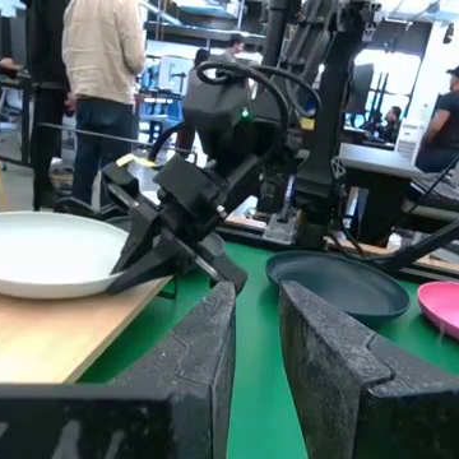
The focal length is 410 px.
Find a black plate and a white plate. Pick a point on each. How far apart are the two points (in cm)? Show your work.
Black plate: at (344, 281), depth ≈ 62.8 cm
White plate: at (27, 254), depth ≈ 46.5 cm
Offset across the image ≈ 41.1 cm
Depth offset = 62.8 − 46.5 = 16.3 cm
Straight-line distance = √(offset across the image² + depth offset²) = √(41.1² + 16.3²) = 44.2 cm
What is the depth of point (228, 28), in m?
4.885
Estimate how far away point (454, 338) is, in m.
0.526
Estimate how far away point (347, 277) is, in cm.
63.4
